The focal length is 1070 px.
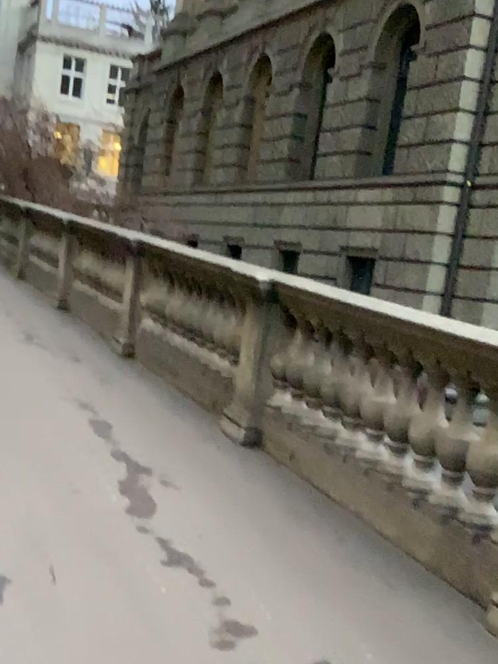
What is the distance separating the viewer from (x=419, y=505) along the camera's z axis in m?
4.78

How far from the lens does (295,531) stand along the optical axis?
4.92 metres

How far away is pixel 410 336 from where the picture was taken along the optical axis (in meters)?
4.94

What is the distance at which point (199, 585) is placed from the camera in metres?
4.07

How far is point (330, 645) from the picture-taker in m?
3.66

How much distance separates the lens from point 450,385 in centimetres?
478
